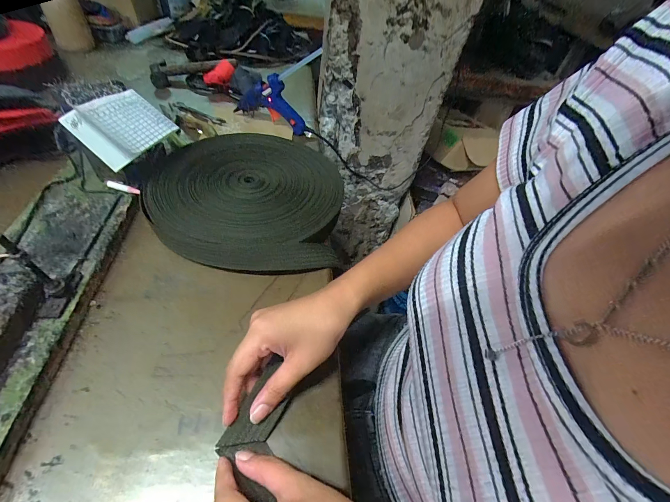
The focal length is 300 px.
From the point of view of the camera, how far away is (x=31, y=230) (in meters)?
0.33

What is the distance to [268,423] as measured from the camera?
0.25m

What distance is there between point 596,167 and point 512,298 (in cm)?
8.2

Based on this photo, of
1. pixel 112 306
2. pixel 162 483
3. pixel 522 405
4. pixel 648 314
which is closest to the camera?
pixel 648 314

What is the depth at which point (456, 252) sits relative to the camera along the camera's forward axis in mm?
215

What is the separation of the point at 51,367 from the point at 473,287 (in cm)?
33.9

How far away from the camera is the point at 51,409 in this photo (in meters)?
0.24

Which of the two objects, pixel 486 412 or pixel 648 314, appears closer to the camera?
pixel 648 314

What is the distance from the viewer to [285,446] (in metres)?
0.24

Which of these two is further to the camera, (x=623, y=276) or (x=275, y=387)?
(x=275, y=387)

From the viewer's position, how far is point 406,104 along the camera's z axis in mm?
519

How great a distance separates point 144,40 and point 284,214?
832mm

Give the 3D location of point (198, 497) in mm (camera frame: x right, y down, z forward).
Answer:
(-99, 178, 215)

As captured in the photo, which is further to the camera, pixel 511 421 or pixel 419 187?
pixel 419 187

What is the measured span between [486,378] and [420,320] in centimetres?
6.0

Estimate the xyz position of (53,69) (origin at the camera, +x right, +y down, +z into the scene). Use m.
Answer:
(-0.516, -0.334, 0.549)

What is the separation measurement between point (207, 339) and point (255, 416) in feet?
0.30

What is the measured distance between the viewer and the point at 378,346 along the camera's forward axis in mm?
439

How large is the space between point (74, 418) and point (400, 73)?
0.57m

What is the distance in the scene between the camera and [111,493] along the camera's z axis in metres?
0.21

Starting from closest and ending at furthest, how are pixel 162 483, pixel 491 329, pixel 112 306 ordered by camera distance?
pixel 491 329 < pixel 162 483 < pixel 112 306

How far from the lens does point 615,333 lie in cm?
12.6

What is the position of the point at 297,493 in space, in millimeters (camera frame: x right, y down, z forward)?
(-24, 154, 190)
